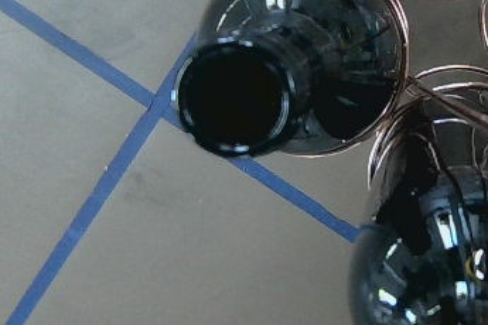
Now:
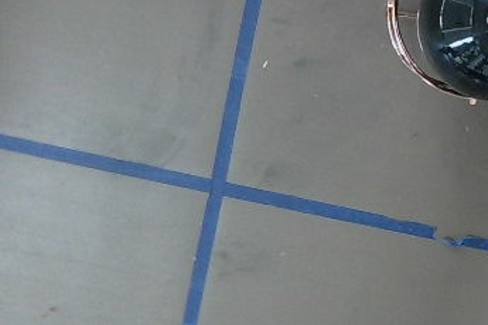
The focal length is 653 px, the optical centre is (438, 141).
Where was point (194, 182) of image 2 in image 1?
[135, 91]
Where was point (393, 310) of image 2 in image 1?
[292, 302]
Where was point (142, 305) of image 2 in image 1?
[32, 193]
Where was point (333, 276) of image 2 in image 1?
[243, 244]
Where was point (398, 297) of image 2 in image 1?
[301, 291]
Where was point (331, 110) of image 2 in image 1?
hidden
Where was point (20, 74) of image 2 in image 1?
out of view
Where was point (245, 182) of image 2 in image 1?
hidden
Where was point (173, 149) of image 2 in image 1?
[126, 46]
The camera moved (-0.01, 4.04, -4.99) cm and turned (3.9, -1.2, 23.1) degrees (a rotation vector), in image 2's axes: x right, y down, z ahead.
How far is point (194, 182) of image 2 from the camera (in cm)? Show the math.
Match in image 1: (135, 91)
Lens distortion: small
With the camera's turn undone = (135, 91) rotated by (-3.9, 1.2, -23.1) degrees = (164, 254)
Shift in y = 254 - 182 = 72 px
Pixels from centre = 254 - 141 = 113 px
Depth = (focal length * move down - pixels from centre * move ahead) / shift = (653 * 4.04 - 113 * (-4.99)) / 72 = (2638.12 - (-563.87)) / 72 = 3201.99 / 72 = 44.5 cm
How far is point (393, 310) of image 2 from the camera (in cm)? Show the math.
Match in image 1: (292, 302)
Lens distortion: small
With the camera's turn undone = (292, 302) rotated by (-3.9, 1.2, -23.1) degrees = (388, 391)
Shift in y = 391 - 310 = 81 px
Pixels from centre = 391 - 141 = 250 px
Depth = (focal length * move down - pixels from centre * move ahead) / shift = (653 * 4.04 - 250 * (-4.99)) / 81 = (2638.12 - (-1247.5)) / 81 = 3885.62 / 81 = 48.0 cm
